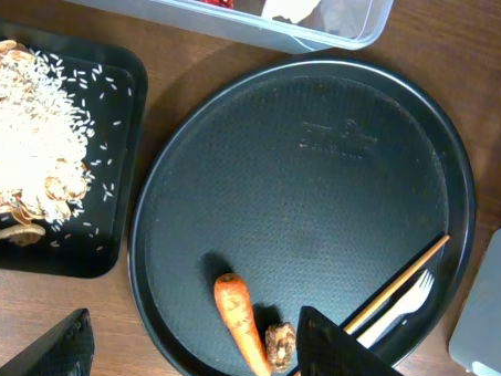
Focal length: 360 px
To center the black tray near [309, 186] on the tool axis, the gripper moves 11.0 cm to the right and 7.2 cm down.
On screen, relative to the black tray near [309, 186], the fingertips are lower.
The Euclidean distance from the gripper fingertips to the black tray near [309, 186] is 28.6 cm.
